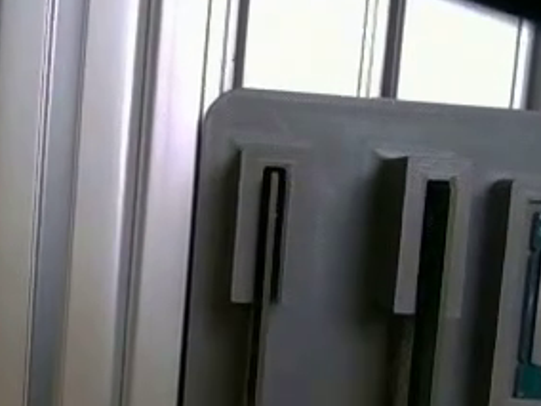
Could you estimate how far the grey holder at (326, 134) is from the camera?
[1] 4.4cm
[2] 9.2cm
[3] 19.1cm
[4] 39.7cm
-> 3
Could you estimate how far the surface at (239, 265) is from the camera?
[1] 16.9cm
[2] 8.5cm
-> 1
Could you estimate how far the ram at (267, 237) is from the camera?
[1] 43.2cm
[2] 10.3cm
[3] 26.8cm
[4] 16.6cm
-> 4
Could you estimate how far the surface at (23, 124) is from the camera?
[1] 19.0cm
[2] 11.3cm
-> 1
